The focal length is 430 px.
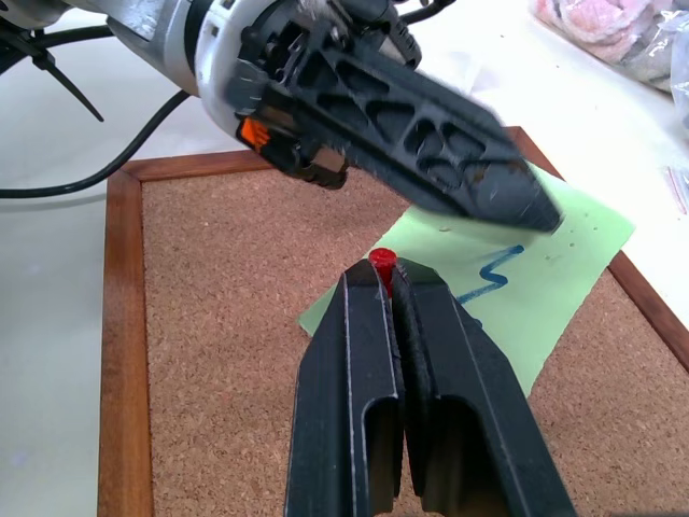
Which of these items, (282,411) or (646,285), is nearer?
(282,411)

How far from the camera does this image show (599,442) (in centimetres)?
19.2

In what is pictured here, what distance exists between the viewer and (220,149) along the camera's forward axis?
0.28 meters

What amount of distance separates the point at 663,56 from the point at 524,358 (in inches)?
17.43

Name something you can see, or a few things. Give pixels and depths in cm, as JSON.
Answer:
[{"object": "red pushpin", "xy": [381, 261], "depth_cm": 9.5}]

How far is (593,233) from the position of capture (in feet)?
0.38

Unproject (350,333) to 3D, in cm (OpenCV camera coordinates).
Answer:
(0.2, 1.2, 6.9)

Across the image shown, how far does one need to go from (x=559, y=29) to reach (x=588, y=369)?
0.43 m

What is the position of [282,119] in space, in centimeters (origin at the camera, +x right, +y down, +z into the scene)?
(-1.7, -4.1, 12.6)

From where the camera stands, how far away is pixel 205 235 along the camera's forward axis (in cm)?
23.5

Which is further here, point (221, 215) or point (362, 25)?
point (221, 215)

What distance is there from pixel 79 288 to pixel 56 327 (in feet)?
0.07

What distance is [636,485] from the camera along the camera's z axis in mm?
182

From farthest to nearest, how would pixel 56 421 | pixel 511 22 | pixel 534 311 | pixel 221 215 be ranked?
pixel 511 22
pixel 221 215
pixel 56 421
pixel 534 311

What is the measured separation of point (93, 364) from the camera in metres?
0.19

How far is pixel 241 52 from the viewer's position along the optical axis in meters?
0.13

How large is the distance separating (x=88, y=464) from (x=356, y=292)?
0.15 m

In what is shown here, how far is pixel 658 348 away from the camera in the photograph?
0.23m
